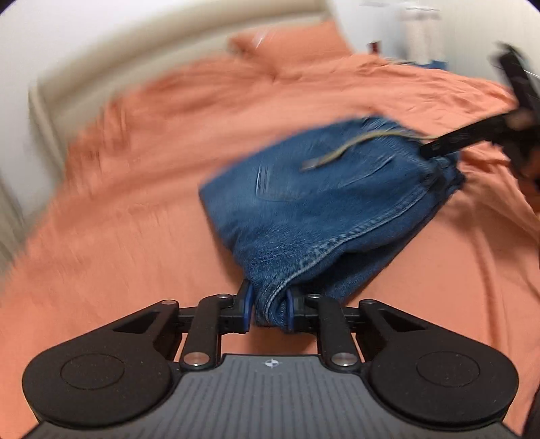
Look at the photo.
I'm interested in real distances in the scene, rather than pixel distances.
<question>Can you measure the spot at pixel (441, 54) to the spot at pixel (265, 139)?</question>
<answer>207 cm</answer>
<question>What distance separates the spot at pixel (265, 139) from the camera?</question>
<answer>46 cm</answer>
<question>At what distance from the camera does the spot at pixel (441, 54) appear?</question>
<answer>132 cm</answer>
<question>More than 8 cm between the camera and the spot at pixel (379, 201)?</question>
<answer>Yes</answer>
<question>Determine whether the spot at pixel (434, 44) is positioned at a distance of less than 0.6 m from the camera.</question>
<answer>No</answer>
